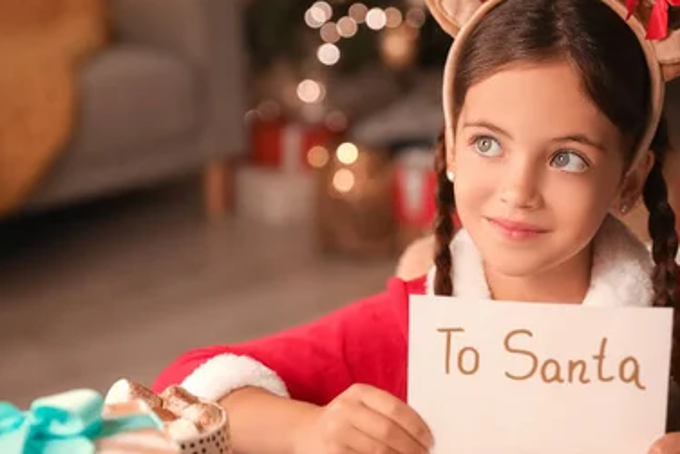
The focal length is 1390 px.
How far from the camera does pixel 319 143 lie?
3645 mm

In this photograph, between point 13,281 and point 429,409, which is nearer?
point 429,409

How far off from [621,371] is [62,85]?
7.91 feet

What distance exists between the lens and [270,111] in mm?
3789

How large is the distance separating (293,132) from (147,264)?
607 mm

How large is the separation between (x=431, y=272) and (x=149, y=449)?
37 cm

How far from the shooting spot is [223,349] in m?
1.08

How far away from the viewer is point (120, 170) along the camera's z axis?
3.35 m

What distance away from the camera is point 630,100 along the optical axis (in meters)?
0.94

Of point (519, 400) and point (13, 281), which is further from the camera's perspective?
point (13, 281)

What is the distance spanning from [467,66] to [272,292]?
215 centimetres

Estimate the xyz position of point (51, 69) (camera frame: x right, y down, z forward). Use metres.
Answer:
(-0.65, -0.36, 3.18)

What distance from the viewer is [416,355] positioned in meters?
0.93

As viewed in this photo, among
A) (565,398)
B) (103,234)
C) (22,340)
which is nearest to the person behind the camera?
(565,398)

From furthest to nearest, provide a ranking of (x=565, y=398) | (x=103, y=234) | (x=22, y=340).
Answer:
(x=103, y=234), (x=22, y=340), (x=565, y=398)

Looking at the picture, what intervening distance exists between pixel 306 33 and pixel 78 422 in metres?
2.81

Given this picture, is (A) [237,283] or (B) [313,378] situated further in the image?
(A) [237,283]

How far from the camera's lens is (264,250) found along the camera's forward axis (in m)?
3.39

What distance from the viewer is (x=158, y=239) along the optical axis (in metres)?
3.49

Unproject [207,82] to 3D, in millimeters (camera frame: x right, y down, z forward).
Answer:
(-335, -364, 3518)

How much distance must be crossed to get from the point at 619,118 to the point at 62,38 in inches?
103

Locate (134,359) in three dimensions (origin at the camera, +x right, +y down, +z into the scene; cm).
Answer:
(-40, 26, 271)

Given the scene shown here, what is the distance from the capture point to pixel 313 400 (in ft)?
3.53
